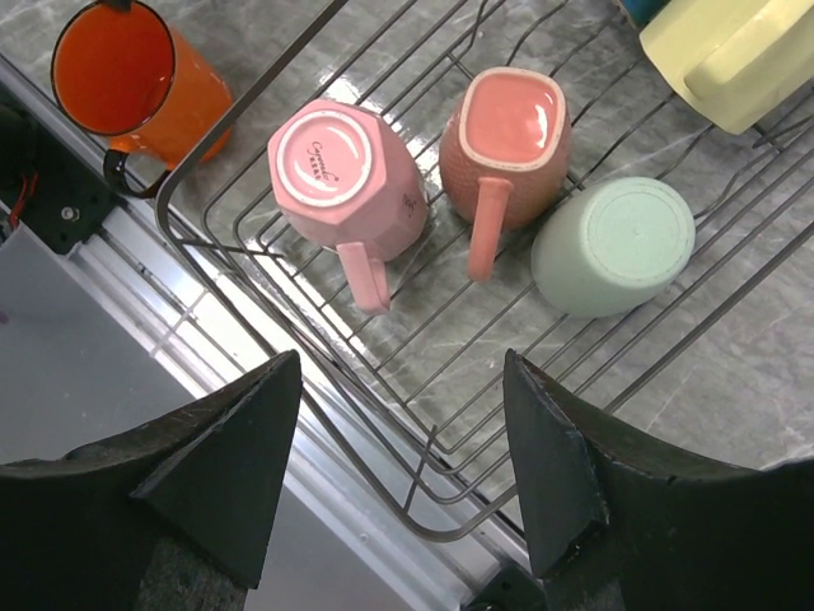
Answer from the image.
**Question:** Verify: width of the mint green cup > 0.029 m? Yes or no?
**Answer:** Yes

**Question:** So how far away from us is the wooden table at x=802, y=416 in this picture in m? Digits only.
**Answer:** Not in view

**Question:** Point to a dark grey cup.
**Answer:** Not in the image

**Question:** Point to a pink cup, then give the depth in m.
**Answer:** x=503, y=134, 0.241 m

